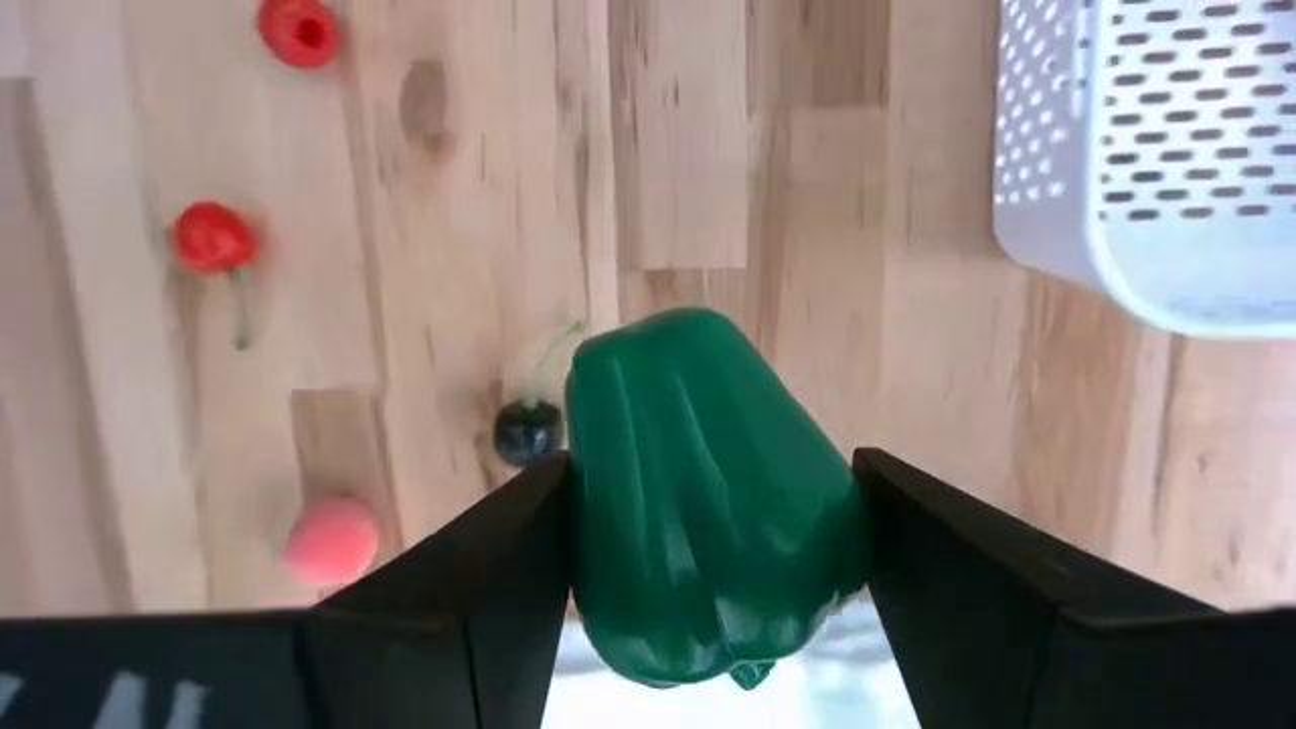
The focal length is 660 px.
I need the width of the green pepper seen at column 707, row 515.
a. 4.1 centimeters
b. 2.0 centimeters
a
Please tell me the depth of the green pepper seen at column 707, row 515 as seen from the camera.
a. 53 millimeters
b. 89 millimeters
b
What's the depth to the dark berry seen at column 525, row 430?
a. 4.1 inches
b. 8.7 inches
b
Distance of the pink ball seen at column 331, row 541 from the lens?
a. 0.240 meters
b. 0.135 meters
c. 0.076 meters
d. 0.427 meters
a
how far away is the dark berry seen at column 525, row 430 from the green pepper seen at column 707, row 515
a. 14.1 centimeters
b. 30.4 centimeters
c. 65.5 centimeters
a
